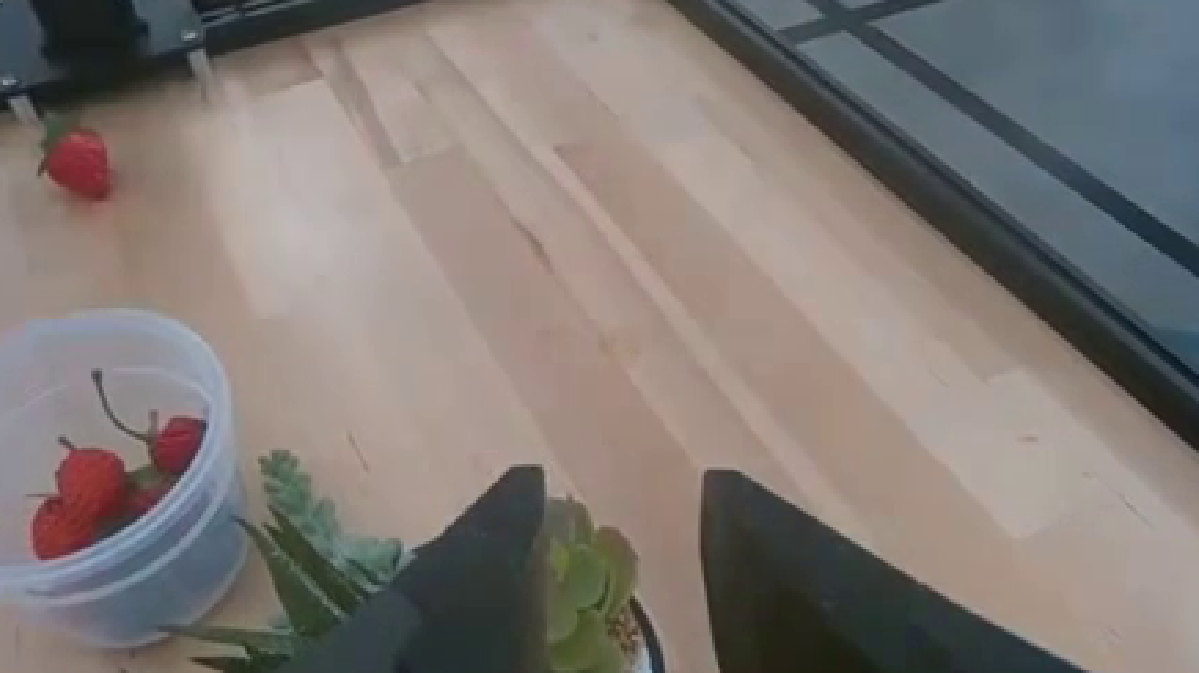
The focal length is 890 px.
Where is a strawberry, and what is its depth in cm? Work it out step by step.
Position in the image: (72, 152)
Edges: (42, 148), (107, 170)
Apparent size = sqrt((107 - 42)^2 + (170 - 148)^2) = 69 px
Actual size: about 3.5 cm
Depth = focal length * actual size / apparent size = 890 * 3.5 / 69 = 45.1 cm
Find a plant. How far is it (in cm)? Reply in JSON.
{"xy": [592, 561], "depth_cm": 25.8}
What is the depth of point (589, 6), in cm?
61.6
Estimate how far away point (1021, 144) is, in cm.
208.3
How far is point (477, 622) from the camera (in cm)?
6.5
